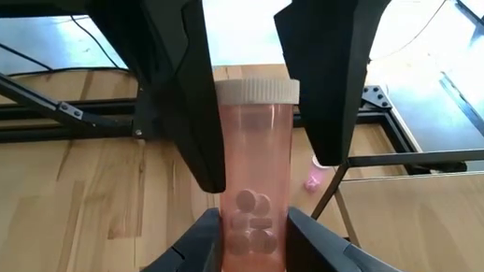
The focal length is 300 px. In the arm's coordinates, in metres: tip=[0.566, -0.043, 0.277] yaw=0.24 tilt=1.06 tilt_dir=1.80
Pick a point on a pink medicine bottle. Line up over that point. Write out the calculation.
Pink medicine bottle: pixel (257, 99)
Going straight down, the gripper lands at: (254, 219)
Offset right in the image: about -0.003 m
Offset up in the image: about 0.014 m
Image right, in the arm's axes = (cos(yaw), sin(yaw)) = (cos(0.24), sin(0.24)) = (0.971, 0.238)
Image up, in the arm's axes = (-sin(yaw), cos(yaw)) = (-0.238, 0.971)
Move = offset right * image right + offset up * image up = -0.003 * (0.971, 0.238) + 0.014 * (-0.238, 0.971) = (-0.006, 0.013) m
Goal = tip + move = (0.566, -0.043) + (-0.006, 0.013) = (0.560, -0.030) m
Distance to move = sqrt((-0.006)^2 + 0.013^2) = 0.014 m
Lined up to begin with (within 0.02 m)? 0.014 < 0.02, so yes
